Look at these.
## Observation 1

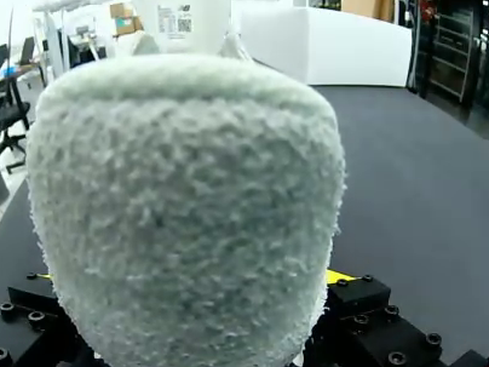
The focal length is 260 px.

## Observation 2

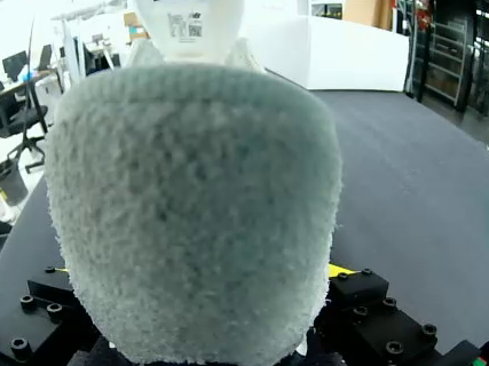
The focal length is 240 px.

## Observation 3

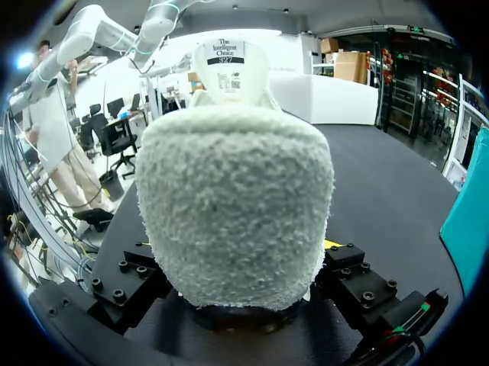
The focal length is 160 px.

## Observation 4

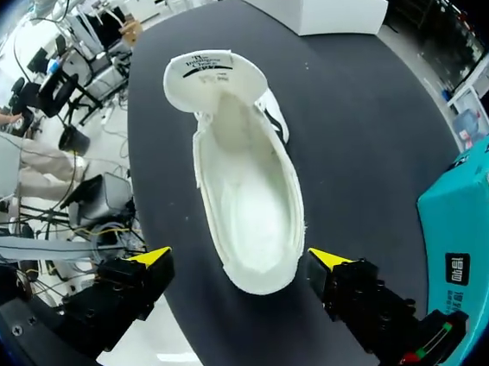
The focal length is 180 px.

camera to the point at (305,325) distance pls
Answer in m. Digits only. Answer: 0.18
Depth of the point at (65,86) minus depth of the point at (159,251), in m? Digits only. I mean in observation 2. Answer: 1.57
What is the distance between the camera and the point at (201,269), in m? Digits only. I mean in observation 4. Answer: 0.21
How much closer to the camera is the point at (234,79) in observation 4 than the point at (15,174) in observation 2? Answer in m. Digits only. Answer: 0.99
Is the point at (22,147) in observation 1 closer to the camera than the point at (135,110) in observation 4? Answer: nope
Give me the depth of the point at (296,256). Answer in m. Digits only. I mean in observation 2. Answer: 0.05
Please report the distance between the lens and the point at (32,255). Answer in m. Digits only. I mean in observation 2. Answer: 0.12
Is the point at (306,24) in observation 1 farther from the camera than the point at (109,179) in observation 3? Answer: nope
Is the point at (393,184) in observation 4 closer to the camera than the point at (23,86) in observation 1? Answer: yep
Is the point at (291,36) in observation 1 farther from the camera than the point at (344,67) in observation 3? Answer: nope
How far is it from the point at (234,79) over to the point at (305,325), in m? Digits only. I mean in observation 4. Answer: 0.28
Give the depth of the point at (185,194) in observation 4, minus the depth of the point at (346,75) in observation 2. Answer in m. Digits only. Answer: -0.19
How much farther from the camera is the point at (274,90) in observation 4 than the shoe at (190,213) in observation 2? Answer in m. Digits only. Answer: 0.22
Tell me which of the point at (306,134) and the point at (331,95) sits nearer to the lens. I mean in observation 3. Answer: point at (306,134)
